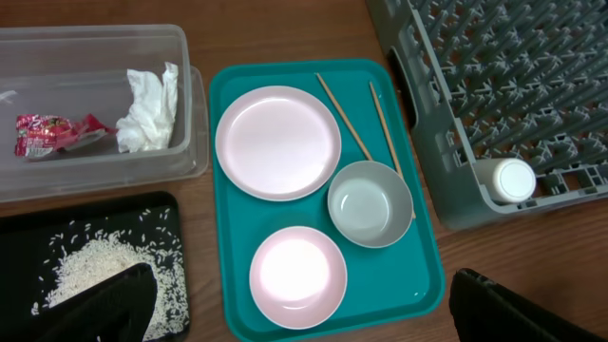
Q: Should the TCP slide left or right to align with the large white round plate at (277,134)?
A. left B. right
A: A
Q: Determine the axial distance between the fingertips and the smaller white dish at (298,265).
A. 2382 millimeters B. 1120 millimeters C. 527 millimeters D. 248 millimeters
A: D
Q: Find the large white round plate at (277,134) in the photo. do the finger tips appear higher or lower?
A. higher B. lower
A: B
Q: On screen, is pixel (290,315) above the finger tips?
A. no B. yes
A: A
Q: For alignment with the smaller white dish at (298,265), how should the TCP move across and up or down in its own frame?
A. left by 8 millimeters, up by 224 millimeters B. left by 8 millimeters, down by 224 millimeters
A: B
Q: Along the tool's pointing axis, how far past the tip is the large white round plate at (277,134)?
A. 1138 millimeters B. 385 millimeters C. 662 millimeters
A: B
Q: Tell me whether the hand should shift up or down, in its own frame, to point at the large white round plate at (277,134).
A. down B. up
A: A
